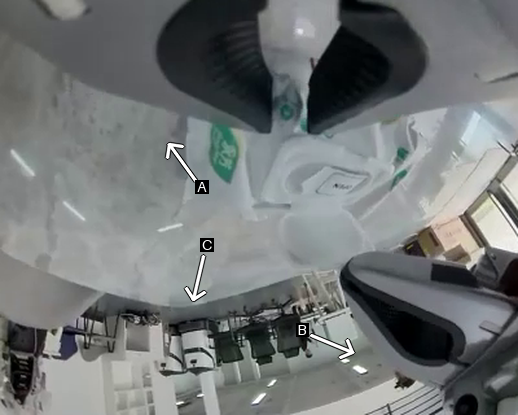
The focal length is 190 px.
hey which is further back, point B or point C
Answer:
point B
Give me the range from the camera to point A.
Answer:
0.15 m
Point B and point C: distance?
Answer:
5.79 m
